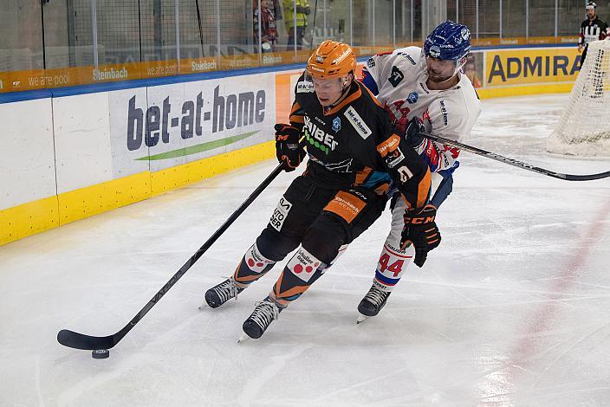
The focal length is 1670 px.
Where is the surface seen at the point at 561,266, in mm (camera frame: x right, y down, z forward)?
(1263, 309, 8211)

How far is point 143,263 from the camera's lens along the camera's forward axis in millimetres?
8352

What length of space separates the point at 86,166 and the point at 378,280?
12.6 feet

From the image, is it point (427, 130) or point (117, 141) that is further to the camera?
point (117, 141)

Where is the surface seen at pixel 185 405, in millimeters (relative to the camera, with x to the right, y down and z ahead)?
(-358, 608, 5016)

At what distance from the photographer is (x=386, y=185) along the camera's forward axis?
6355mm

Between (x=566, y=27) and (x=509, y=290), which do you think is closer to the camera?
(x=509, y=290)

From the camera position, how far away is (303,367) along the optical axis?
18.4 feet

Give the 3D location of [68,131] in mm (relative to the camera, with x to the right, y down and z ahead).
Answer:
(-1398, -428, 9891)

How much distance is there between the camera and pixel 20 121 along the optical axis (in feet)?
29.9

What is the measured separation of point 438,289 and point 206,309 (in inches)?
46.7

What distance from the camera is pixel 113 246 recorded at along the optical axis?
354 inches

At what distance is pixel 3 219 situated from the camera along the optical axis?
8.92m

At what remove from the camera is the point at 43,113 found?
9.45 m

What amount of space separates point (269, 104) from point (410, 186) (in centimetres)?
949

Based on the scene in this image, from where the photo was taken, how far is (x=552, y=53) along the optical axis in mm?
28016

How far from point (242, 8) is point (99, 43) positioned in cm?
426

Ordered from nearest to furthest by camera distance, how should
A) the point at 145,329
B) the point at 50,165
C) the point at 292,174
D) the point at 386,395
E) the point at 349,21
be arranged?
1. the point at 386,395
2. the point at 145,329
3. the point at 50,165
4. the point at 292,174
5. the point at 349,21

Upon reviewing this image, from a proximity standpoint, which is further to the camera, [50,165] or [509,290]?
[50,165]

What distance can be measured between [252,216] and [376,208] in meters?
4.19

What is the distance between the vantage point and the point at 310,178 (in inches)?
255

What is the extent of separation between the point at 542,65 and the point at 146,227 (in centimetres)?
1885

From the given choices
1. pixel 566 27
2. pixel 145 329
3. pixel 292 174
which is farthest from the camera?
pixel 566 27
